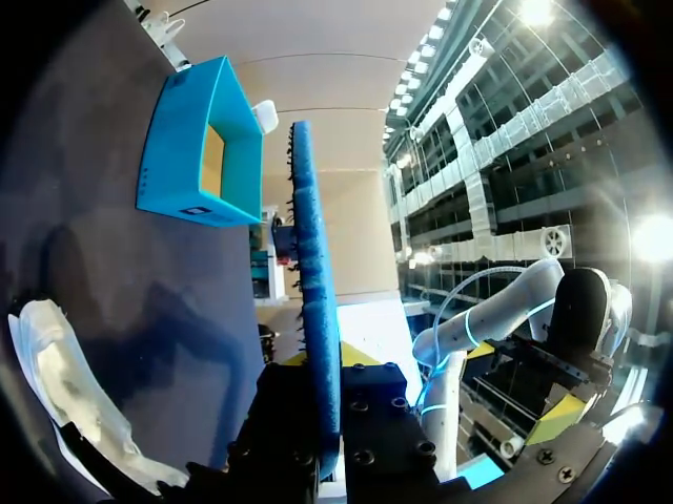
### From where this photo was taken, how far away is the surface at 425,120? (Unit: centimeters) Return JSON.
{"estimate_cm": 564.9}

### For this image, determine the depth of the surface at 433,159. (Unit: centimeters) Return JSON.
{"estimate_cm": 597.4}

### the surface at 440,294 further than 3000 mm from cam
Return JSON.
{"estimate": true}

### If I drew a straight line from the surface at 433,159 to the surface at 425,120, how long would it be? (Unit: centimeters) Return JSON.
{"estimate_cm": 133.7}

